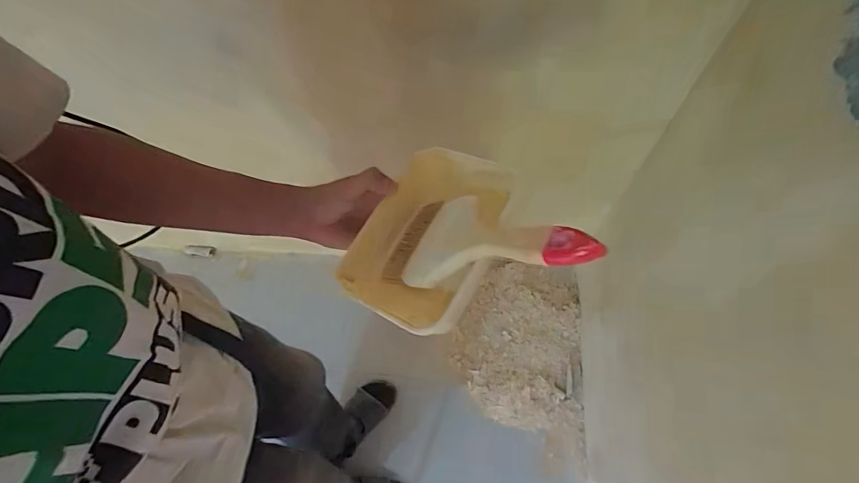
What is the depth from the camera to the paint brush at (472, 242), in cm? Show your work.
Edge pixels: (401, 280), (606, 248)
Real size across the view ≈ 16.8 cm
Apparent size = sqrt((606 - 401)^2 + (280 - 248)^2) = 207 px
Focal length ≈ 410 px
Distance from the camera = focal length * real size / apparent size = 410 * 16.8 / 207 = 33.3 cm
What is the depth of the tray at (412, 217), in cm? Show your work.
Edge pixels: (481, 158), (381, 316)
Real size across the view ≈ 17.2 cm
Apparent size = sqrt((481 - 381)^2 + (316 - 158)^2) = 187 px
Distance from the camera = focal length * real size / apparent size = 410 * 17.2 / 187 = 37.7 cm
